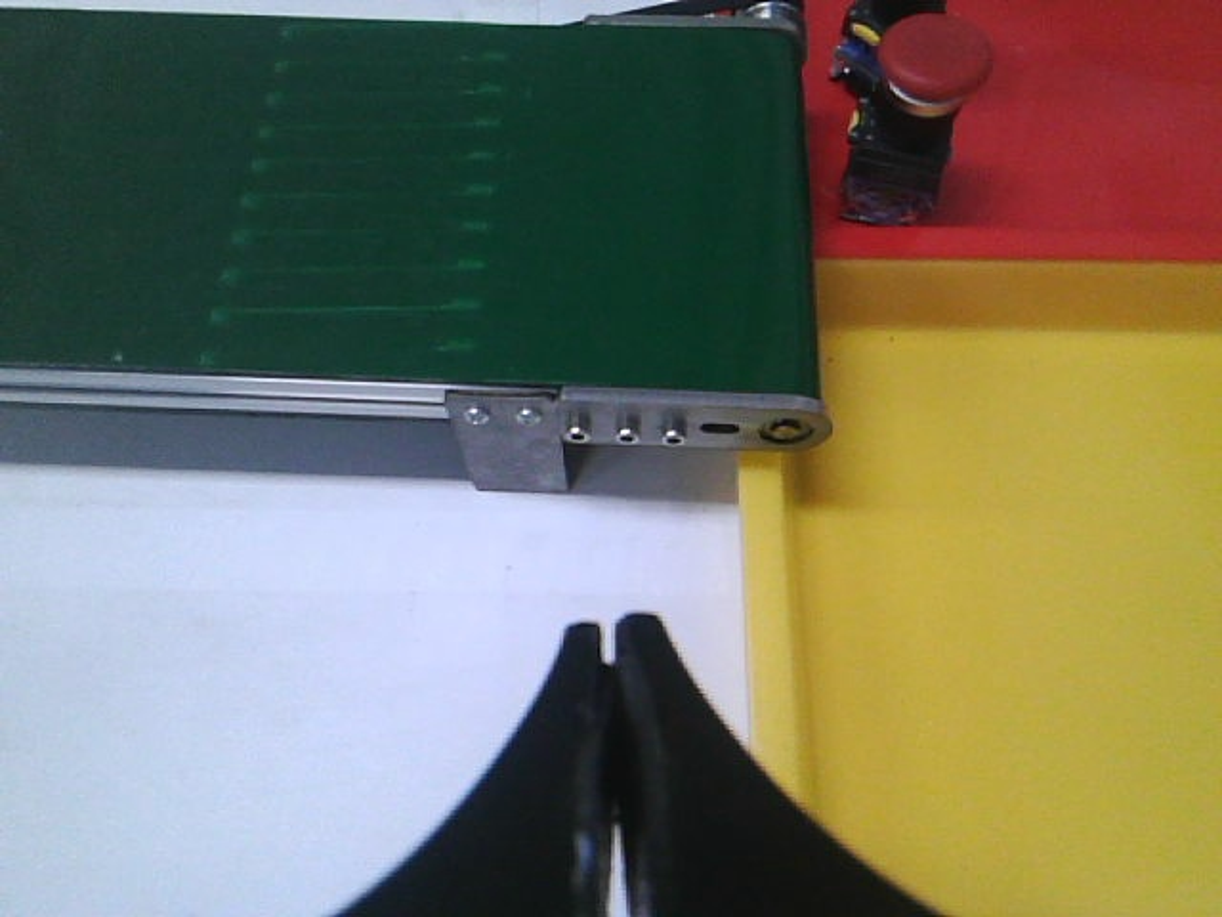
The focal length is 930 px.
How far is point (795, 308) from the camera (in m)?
0.291
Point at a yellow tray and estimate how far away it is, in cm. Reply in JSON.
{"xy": [986, 572], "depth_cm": 32.1}
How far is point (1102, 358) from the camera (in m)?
0.357
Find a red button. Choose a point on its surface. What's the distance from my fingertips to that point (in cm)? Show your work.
Where the fingertips would meet: pixel (622, 692), depth ≈ 11.7 cm
Red button: pixel (936, 56), depth ≈ 32.2 cm
Forward = object depth − fingertip depth = 32.2 − 11.7 = 20.5 cm
Right of the fingertips ≈ 10.8 cm
Down from the fingertips ≈ -16.2 cm
Total distance = √(forward² + right² + down²) = √(20.5² + 10.8² + (-16.2)²) = 28.3 cm
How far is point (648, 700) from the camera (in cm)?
9.1
